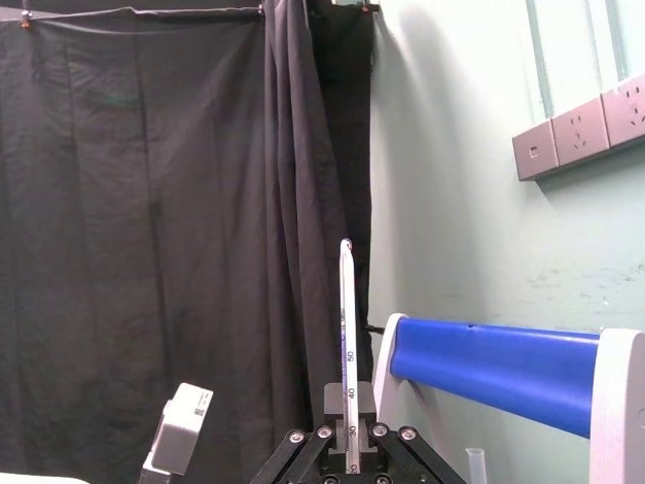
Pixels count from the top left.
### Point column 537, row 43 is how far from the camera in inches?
Somewhere near 29.3 in.

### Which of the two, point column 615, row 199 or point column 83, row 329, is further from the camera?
It's point column 83, row 329.

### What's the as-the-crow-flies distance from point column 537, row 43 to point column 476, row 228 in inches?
~15.0 in

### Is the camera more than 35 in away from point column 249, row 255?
Yes

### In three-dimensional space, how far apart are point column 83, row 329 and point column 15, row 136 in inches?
It comes to 22.2 in.

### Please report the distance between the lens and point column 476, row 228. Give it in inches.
It's roughly 36.3 in from the lens.

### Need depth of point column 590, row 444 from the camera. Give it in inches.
Its depth is about 10.0 in.

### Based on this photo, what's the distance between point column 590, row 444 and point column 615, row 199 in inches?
Just about 20.1 in.

